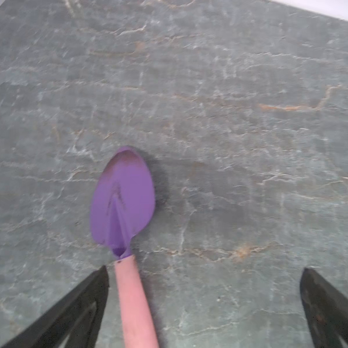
[request] How much lateral travel brings the tool tip in line with the purple trowel at (123, 198)?
Options: 69 millimeters to the left | 69 millimeters to the right
[reply] 69 millimeters to the left
[request] What's the along-axis gap between the gripper tips and the purple trowel at (123, 198)?
Options: 90 millimeters | 23 millimeters | 46 millimeters | 177 millimeters
[reply] 90 millimeters
